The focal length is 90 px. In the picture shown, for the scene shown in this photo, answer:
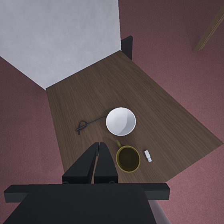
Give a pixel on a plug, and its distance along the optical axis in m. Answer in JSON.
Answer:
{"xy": [147, 155], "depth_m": 0.356}

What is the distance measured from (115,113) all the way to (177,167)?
329 mm

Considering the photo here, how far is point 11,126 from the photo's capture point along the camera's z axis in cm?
148.6

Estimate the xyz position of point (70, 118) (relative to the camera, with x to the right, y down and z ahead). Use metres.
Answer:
(-0.238, 0.038, 0.502)

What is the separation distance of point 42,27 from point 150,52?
1793 mm

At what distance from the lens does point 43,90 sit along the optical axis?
1.726 metres

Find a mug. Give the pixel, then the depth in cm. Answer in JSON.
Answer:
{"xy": [127, 158], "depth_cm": 37.0}

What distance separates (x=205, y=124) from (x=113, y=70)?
1.234 metres

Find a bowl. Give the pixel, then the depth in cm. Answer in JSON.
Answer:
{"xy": [121, 121], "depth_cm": 44.1}

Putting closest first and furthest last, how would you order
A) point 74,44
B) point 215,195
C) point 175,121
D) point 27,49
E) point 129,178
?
point 129,178, point 175,121, point 27,49, point 74,44, point 215,195

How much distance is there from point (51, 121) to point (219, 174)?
2.110 m

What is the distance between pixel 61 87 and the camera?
0.618 meters

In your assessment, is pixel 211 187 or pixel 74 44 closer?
pixel 74 44

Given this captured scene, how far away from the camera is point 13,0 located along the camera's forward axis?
331mm

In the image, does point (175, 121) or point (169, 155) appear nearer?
point (169, 155)

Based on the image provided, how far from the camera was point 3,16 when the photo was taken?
34.5cm

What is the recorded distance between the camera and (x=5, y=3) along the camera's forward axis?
0.328 meters

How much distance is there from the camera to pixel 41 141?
1280mm

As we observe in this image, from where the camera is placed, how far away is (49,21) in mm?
410

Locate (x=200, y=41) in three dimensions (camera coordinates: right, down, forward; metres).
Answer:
(1.367, -1.078, 1.355)
